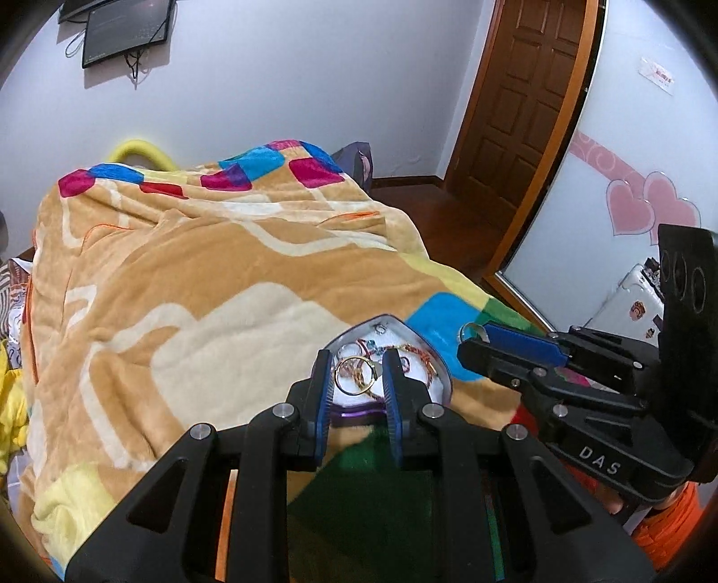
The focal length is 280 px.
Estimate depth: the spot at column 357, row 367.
approx. 202 millimeters

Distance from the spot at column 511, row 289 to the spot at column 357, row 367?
approx. 1184 millimeters

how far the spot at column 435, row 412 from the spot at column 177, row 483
approx. 80 millimeters

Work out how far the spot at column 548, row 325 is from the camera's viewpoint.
approx. 1023 millimeters

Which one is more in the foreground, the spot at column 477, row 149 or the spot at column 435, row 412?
the spot at column 435, row 412

